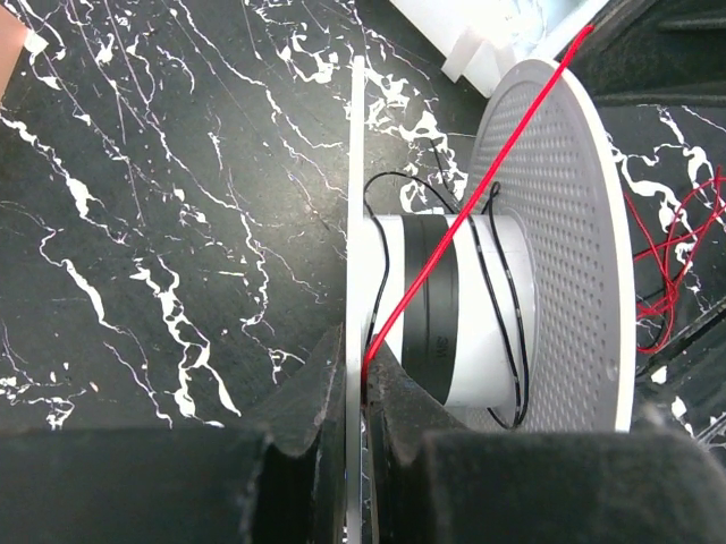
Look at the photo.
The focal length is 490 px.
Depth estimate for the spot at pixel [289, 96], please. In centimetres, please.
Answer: Approximately 34.9 centimetres.
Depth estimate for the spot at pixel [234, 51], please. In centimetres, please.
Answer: Approximately 34.6 centimetres.
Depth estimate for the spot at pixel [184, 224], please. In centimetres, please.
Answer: Approximately 34.4 centimetres.
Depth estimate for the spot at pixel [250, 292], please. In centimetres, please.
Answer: Approximately 34.7 centimetres.
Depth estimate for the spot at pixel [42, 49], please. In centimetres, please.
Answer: Approximately 33.7 centimetres.
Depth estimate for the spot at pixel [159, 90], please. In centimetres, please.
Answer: Approximately 34.3 centimetres.
